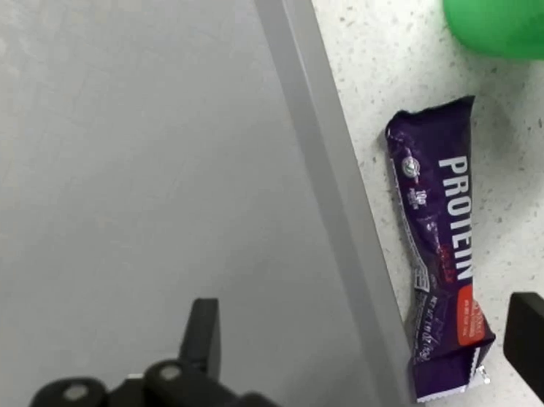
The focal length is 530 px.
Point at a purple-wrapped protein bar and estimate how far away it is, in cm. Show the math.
Position in the image: (441, 252)
Endpoints: (428, 108), (452, 393)
Apparent size = sqrt((452 - 428)^2 + (393 - 108)^2) = 286 px
Actual size ≈ 14.6 cm
Depth = focal length * actual size / apparent size = 530 * 14.6 / 286 = 27.1 cm
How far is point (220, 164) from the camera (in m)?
0.24
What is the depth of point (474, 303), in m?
0.26
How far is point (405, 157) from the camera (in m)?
0.25
